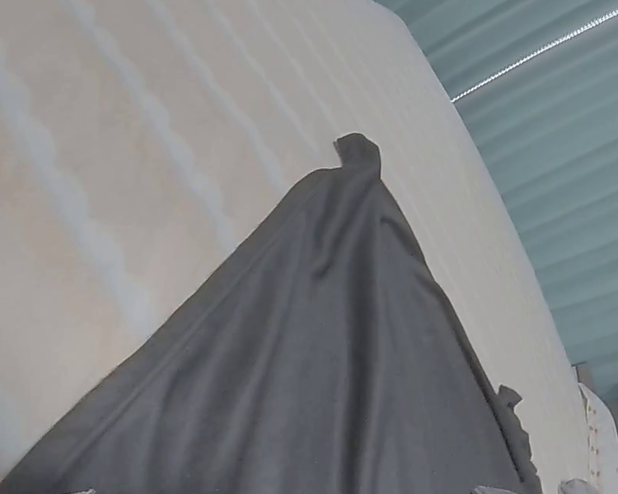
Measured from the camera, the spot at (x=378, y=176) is 387 mm away.
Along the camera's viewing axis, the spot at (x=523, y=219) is 1530 mm out.
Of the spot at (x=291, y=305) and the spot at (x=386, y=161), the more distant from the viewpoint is the spot at (x=386, y=161).
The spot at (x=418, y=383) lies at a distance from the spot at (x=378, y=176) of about 194 mm.
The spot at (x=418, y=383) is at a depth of 325 mm.
